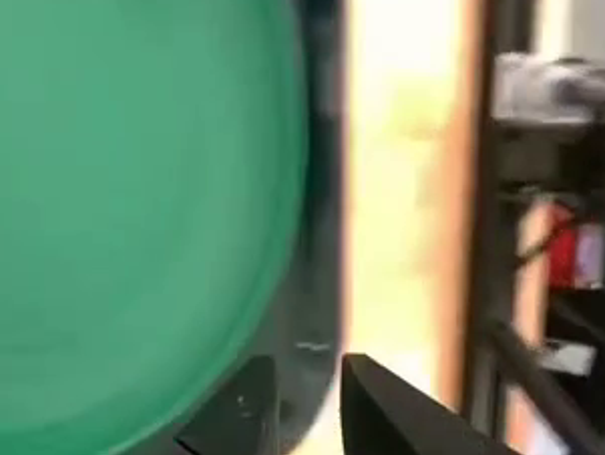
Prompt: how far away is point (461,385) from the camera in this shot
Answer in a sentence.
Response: The distance from the camera to point (461,385) comes out to 577 millimeters.

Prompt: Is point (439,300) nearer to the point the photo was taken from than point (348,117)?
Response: nope

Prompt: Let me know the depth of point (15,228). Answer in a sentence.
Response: The photo places point (15,228) at a depth of 251 millimeters.

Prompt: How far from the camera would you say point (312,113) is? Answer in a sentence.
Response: The photo places point (312,113) at a depth of 379 millimeters.

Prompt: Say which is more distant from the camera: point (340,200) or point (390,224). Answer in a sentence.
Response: Comparing how far point (340,200) and point (390,224) are from the camera, the farther is point (390,224).

